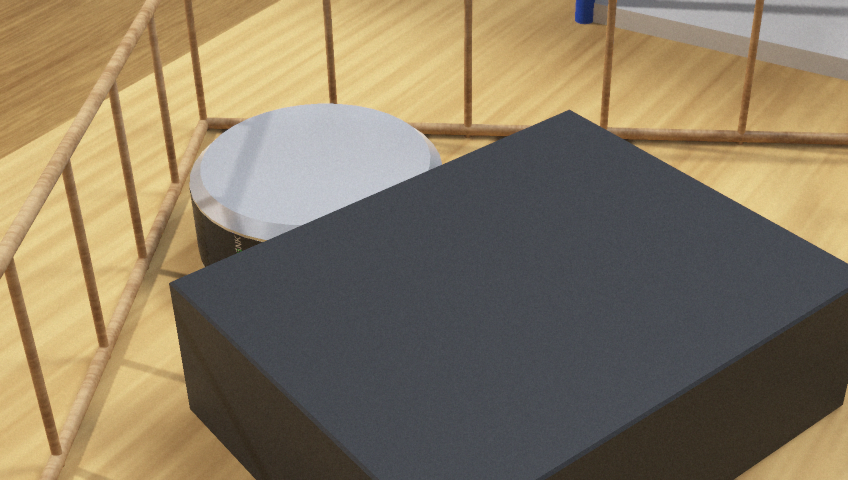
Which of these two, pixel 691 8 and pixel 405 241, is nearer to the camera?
pixel 405 241

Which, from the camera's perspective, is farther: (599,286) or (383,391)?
(599,286)

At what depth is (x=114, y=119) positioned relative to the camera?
0.407 meters

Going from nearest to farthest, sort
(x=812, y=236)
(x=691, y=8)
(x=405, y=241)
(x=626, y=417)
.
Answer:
1. (x=626, y=417)
2. (x=405, y=241)
3. (x=812, y=236)
4. (x=691, y=8)

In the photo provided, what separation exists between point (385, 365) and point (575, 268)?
65 millimetres

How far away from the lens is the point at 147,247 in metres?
0.443

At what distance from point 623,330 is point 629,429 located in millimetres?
35

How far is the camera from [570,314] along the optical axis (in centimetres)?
34.0

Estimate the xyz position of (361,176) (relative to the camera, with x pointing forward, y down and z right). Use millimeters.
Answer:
(422, -21, -21)

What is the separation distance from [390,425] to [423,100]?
0.250m

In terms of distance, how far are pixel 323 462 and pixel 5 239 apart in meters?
0.098

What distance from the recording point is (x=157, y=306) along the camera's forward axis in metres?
0.425

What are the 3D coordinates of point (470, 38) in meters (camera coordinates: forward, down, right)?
(0.484, -0.076, 0.018)

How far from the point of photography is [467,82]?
1.623ft

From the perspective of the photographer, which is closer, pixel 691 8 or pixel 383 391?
pixel 383 391

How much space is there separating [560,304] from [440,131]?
17.7cm

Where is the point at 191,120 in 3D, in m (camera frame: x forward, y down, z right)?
(0.525, -0.049, -0.095)

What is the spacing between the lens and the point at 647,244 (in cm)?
36.5

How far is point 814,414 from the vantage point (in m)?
0.369

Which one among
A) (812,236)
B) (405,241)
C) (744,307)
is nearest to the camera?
(744,307)

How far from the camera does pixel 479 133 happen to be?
507mm

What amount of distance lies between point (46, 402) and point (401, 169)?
0.455 feet

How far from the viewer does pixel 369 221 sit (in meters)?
0.377
